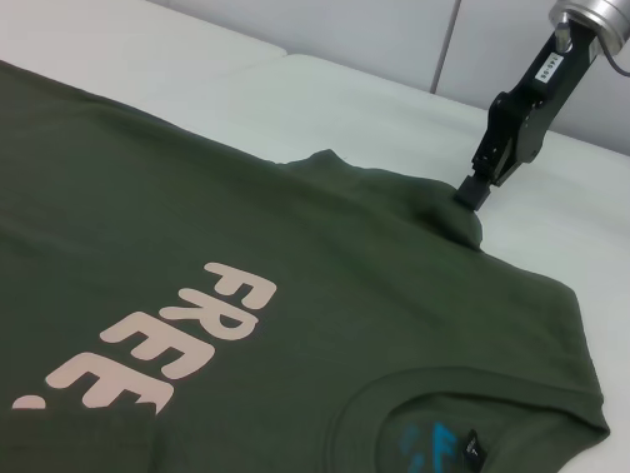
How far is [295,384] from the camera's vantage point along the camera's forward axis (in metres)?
0.368

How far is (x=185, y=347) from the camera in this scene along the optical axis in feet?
1.234

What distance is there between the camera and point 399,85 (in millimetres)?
869

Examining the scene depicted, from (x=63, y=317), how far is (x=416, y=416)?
180 millimetres

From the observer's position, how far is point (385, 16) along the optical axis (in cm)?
85.5

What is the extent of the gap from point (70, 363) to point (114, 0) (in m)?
0.698

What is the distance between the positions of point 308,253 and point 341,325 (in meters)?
0.075

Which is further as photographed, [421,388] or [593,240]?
[593,240]

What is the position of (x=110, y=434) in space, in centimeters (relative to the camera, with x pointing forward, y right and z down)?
(31.4, -8.5, 8.2)

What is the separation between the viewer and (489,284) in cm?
49.2

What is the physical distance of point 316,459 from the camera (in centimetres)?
32.5

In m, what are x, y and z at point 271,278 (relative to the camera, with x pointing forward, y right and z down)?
(0.449, -0.026, 0.025)

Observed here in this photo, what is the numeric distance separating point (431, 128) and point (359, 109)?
0.244ft

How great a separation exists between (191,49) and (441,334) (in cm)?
52.0

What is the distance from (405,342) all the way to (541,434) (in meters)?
0.086

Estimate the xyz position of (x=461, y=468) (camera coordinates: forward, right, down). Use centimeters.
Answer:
(33.7, 6.4, 10.2)

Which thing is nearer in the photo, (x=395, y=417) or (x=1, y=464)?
(x=1, y=464)

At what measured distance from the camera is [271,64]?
2.757 ft

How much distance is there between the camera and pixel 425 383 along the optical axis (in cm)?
38.6

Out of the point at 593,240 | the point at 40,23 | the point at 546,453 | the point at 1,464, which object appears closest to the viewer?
the point at 1,464

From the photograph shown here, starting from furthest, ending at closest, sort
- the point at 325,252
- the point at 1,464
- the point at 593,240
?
the point at 593,240 → the point at 325,252 → the point at 1,464

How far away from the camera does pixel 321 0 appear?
0.877 metres
